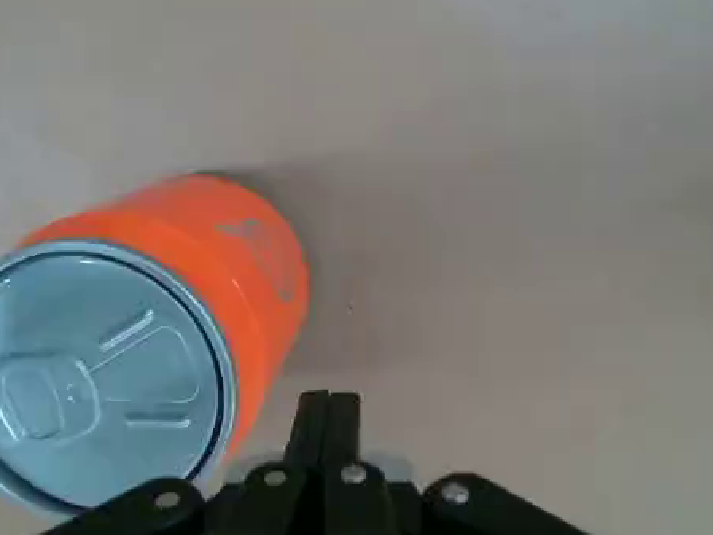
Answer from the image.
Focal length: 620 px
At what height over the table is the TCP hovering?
35.8 cm

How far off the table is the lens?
50.2 cm

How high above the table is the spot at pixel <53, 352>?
20.6 cm

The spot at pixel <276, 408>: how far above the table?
0.0 cm

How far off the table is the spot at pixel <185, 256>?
18.4 cm

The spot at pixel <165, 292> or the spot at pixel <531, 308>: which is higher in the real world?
the spot at pixel <165, 292>

